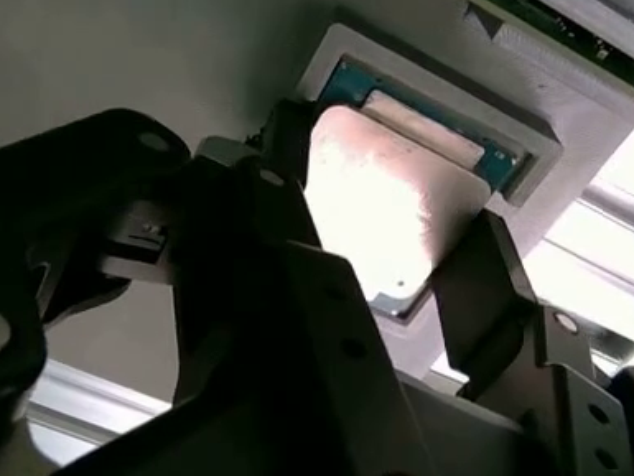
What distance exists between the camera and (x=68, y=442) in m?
0.232

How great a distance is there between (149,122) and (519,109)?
0.266 feet

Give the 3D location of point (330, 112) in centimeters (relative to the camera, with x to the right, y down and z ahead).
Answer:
(0.3, -2.6, 13.6)

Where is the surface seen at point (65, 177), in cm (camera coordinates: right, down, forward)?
(-3.6, -0.9, 9.5)

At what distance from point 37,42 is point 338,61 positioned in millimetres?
68

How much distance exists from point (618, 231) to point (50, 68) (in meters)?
0.149

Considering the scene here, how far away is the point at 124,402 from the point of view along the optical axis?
0.222 meters

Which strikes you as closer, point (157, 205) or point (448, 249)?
point (157, 205)

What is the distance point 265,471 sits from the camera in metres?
0.071

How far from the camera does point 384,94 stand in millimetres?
136

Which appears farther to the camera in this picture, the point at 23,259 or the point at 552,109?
the point at 552,109

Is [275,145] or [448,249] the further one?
[448,249]

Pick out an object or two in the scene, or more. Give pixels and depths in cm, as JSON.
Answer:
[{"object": "cpu", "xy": [392, 190], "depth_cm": 14.7}, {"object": "pale square nest", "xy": [537, 134], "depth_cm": 13.9}]

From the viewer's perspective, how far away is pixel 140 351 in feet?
0.649

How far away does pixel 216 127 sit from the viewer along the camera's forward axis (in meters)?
0.155

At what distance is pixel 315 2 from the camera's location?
13.7cm

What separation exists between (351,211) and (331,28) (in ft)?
0.136

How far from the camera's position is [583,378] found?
0.103 meters
